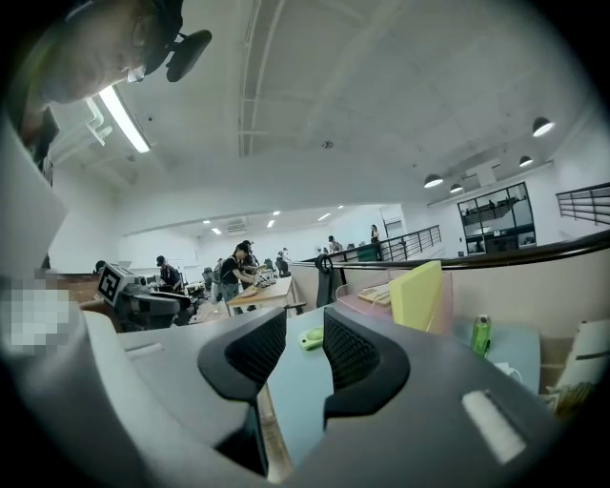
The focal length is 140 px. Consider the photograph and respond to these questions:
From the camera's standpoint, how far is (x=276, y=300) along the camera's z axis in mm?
1631

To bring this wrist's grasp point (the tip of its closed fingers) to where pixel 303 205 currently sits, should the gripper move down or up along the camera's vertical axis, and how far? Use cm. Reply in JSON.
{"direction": "up", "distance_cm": 77.7}

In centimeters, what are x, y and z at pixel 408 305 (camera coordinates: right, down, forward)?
(28.1, 18.4, 32.5)

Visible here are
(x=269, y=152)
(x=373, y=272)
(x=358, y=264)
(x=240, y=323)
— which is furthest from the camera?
(x=269, y=152)

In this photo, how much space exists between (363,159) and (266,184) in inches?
101.86

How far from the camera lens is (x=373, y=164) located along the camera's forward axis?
11.354 feet

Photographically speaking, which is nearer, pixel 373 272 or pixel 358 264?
pixel 373 272

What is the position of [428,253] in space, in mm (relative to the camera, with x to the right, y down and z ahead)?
(4607, 549, 4450)

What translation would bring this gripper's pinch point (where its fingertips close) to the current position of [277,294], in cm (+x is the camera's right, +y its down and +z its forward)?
(-34.0, 63.7, 156.2)

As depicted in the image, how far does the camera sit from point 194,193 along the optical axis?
228.3 cm

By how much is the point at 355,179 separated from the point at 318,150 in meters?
1.16

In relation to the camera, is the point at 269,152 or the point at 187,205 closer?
the point at 187,205

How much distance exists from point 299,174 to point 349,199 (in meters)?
1.36

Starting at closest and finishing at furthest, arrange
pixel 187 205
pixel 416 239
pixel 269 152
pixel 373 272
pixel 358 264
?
pixel 373 272
pixel 358 264
pixel 187 205
pixel 269 152
pixel 416 239

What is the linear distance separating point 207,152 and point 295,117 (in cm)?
183.8

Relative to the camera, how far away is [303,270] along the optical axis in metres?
2.17

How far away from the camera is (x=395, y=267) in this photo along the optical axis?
2.517 feet

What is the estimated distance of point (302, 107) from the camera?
1.92m

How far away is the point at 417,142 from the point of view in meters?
2.69

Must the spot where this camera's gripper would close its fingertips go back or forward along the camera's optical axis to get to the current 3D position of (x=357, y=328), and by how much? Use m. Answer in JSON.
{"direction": "back", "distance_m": 0.035}

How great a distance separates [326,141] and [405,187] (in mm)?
3396

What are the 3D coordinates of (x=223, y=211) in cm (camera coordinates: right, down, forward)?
(-156.4, -51.9, 247.6)

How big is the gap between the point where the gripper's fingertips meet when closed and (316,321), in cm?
87.9

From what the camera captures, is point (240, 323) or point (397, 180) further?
point (397, 180)

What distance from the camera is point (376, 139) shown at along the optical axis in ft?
9.04

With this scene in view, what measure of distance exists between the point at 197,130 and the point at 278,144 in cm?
158.2

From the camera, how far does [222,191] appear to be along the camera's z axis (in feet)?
8.16
